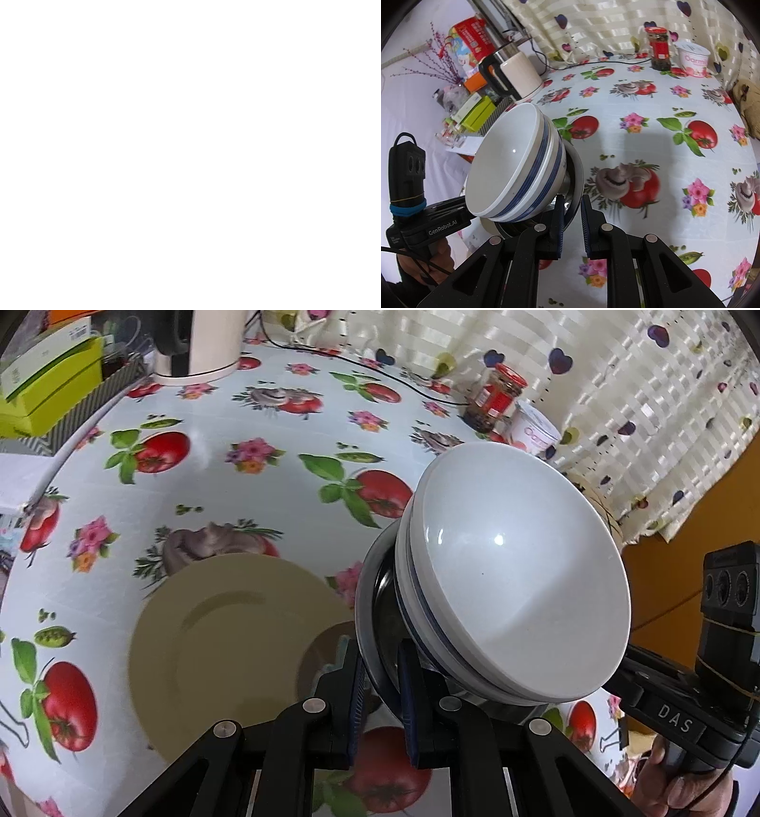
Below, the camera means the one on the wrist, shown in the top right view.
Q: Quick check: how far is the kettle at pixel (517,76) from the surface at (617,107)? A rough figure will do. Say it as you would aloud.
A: thirty-seven centimetres
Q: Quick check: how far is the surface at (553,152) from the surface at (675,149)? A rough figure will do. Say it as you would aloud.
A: twenty centimetres
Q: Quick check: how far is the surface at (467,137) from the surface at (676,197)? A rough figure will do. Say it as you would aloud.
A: eighty-seven centimetres
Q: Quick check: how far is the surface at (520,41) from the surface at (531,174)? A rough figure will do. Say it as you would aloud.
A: seventy-five centimetres
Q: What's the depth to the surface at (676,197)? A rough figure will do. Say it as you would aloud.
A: sixteen centimetres
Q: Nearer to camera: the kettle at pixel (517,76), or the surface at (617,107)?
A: the surface at (617,107)
